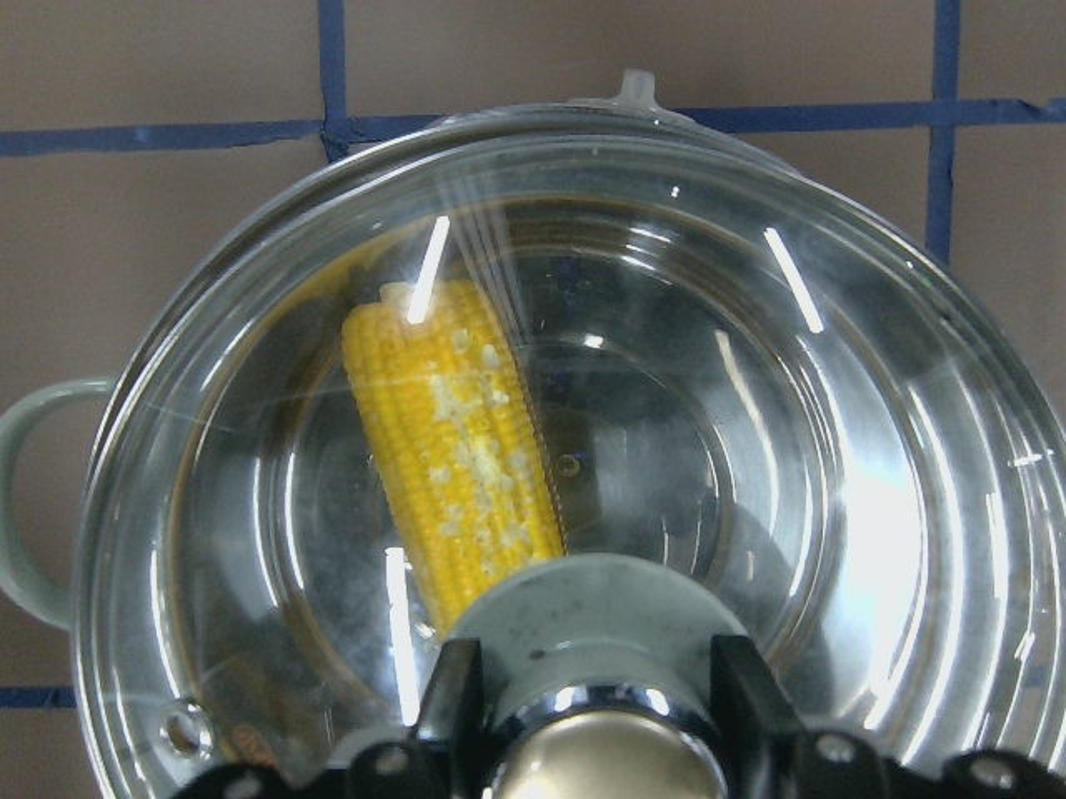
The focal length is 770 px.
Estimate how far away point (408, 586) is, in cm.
25.9
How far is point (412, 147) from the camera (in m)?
0.185
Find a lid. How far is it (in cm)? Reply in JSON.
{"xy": [835, 431], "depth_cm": 24.7}
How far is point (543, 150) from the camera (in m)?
0.189
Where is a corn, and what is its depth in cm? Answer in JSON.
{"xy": [452, 450], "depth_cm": 23.0}
